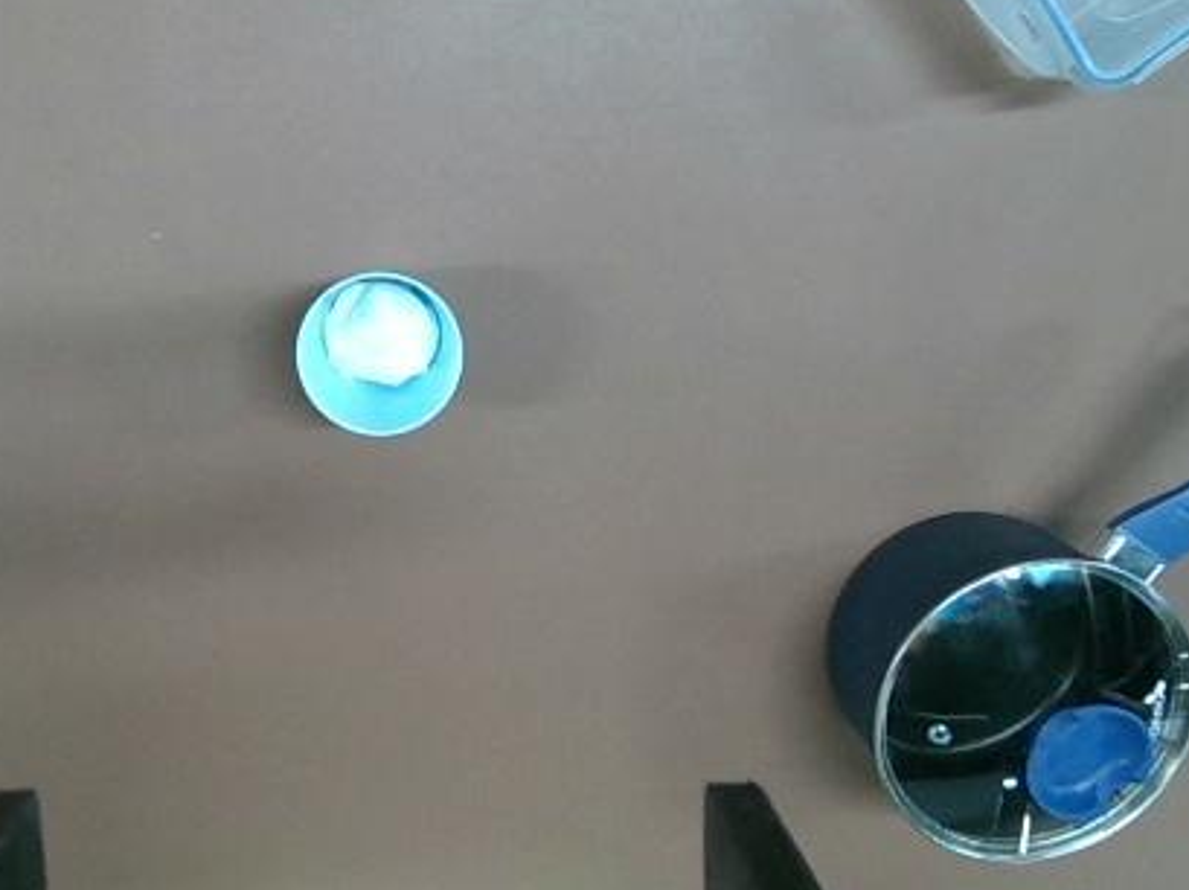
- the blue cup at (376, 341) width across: 84 millimetres
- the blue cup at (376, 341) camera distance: 593 millimetres
